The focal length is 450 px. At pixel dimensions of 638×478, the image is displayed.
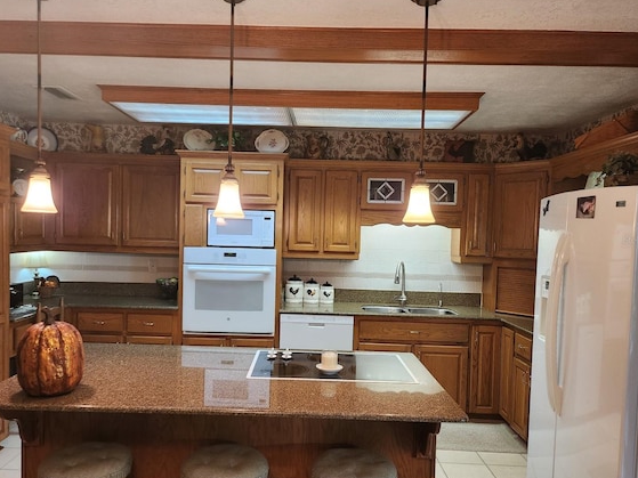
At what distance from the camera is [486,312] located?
13.4ft

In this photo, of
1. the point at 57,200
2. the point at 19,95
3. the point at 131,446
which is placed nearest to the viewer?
the point at 131,446

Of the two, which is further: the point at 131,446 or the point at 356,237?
the point at 356,237

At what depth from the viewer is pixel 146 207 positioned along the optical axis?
3.99 metres

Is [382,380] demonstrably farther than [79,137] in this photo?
No

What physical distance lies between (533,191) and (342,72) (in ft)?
6.74

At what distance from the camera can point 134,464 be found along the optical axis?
1973 mm

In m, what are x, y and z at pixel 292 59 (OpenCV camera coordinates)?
(-0.14, -0.91, 2.27)

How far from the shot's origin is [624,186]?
2.15 m

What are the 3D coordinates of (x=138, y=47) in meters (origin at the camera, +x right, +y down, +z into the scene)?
(-0.90, -0.96, 2.20)

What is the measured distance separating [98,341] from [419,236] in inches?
120

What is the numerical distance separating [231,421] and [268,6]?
1866 mm

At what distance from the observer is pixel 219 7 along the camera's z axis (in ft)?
6.57

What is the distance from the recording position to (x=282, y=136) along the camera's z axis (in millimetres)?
3892

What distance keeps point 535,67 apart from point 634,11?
626mm

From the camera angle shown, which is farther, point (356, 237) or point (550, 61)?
point (356, 237)

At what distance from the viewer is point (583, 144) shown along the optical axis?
3257 millimetres

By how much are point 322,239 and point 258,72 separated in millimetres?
1677

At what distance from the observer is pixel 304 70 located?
2.75m

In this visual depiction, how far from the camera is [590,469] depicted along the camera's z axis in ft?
7.10

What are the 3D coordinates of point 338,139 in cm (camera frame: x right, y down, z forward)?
(18, -95, 427)

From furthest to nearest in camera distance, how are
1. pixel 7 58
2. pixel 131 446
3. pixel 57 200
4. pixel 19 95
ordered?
1. pixel 57 200
2. pixel 19 95
3. pixel 7 58
4. pixel 131 446

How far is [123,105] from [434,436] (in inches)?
118
